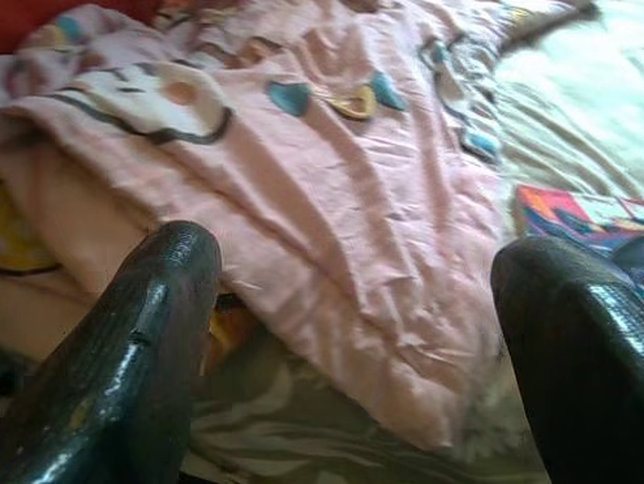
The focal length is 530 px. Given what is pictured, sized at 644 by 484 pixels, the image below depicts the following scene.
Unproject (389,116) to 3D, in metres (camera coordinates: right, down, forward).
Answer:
(0.064, -0.121, 0.505)

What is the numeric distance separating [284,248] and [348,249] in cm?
4.8

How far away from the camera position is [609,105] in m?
0.660

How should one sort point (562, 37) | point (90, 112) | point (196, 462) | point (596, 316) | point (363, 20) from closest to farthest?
point (596, 316), point (90, 112), point (196, 462), point (363, 20), point (562, 37)

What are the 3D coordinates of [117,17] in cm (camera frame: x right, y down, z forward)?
(-26.2, -28.8, 66.1)

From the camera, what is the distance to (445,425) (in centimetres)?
35.9

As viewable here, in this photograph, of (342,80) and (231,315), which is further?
(342,80)

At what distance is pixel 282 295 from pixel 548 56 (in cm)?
61.2

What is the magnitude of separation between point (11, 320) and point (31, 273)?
0.033 metres

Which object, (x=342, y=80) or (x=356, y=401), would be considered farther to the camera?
(x=342, y=80)

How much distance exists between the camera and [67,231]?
1.067 ft

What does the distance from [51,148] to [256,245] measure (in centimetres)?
14.4

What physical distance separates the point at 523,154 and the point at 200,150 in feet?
1.158

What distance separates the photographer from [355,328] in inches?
14.51

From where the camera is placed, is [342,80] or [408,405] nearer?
[408,405]

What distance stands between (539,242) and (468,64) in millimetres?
568

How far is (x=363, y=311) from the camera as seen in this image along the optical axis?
1.216 ft

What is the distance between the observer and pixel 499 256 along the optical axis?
0.332 ft

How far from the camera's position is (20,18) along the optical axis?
0.501 m

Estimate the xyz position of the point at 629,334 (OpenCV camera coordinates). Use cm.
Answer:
(3.7, 1.1, 6.4)

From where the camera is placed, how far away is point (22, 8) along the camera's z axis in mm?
495

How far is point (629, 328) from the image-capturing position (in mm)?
64

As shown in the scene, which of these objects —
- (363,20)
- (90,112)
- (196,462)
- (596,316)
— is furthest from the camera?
(363,20)
